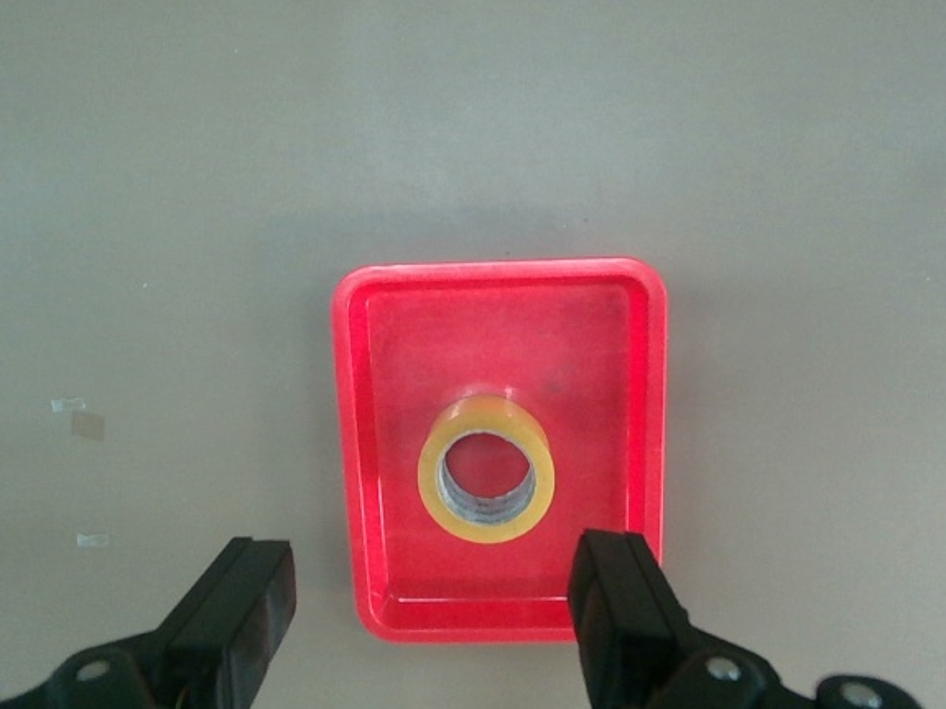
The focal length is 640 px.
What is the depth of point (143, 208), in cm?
53.2
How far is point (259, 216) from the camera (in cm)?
52.9
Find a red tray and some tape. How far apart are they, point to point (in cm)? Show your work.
Red tray: pixel (560, 336), depth ≈ 53.6 cm
Tape: pixel (482, 520), depth ≈ 52.6 cm
Gap in the image plane ≈ 16.6 cm
Depth gap = 53.6 − 52.6 = 1.0 cm
Straight-line distance = √(gap in the image plane² + depth gap²) = √(16.6² + 1.0²) = 16.6 cm
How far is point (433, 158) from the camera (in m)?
0.514
